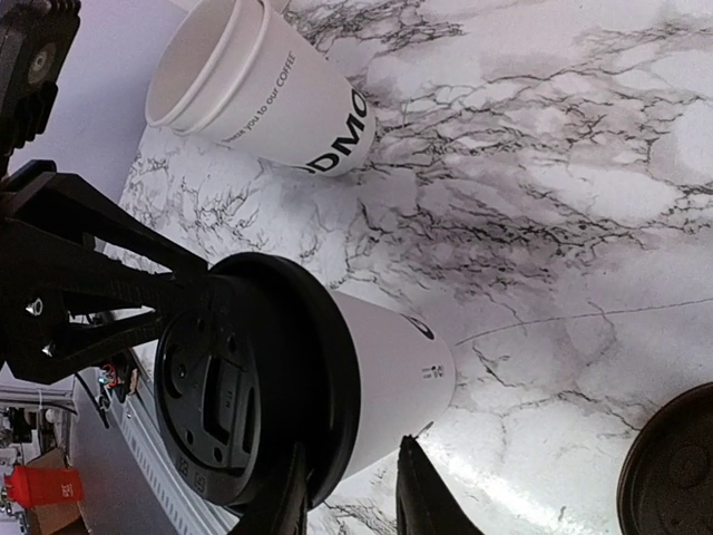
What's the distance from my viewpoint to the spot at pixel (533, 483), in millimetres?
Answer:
~145 millimetres
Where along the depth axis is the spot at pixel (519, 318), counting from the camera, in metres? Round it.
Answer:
~0.17 metres
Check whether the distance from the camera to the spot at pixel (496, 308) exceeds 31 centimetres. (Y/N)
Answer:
N
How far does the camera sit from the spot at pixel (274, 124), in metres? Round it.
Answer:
~0.19 metres
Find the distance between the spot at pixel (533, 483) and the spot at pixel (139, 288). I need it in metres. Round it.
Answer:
~0.19 metres
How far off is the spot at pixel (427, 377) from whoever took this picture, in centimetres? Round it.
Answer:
~15 centimetres
